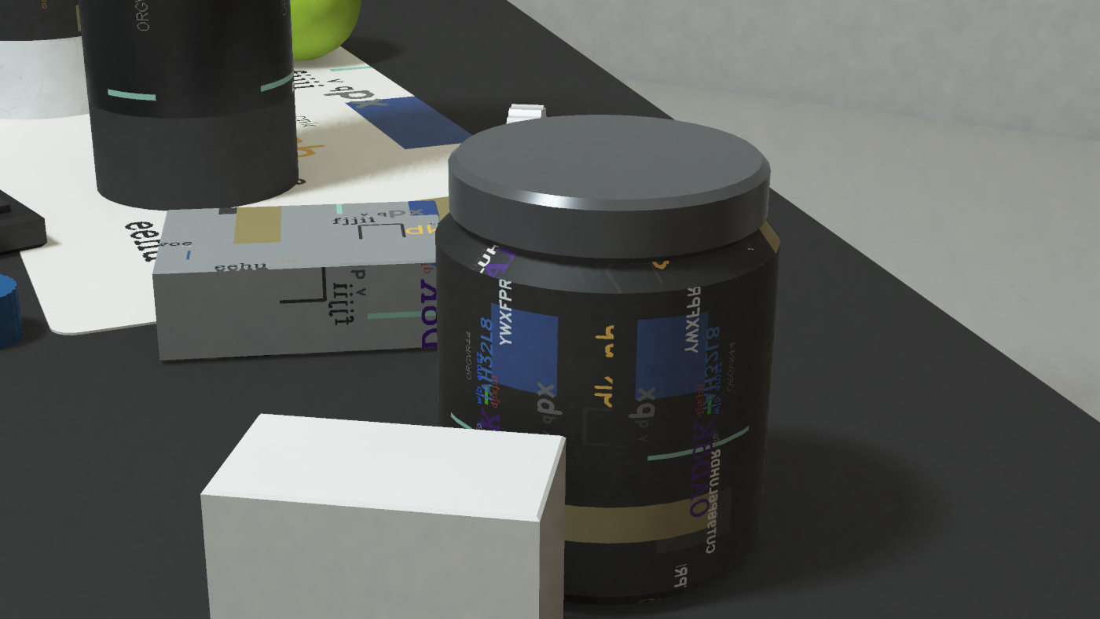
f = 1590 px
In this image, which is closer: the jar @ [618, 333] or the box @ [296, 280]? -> jar
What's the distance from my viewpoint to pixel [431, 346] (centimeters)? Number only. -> 52.9
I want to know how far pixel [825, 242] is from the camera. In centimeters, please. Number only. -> 63.8
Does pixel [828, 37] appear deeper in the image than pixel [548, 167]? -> Yes.
